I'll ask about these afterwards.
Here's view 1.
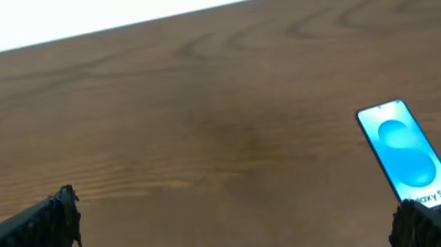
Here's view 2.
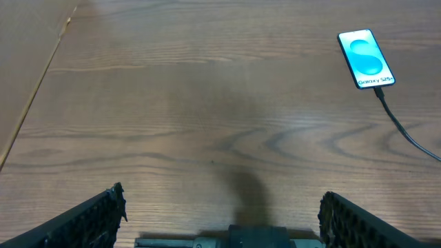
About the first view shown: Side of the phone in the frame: right.
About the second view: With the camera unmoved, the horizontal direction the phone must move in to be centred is left.
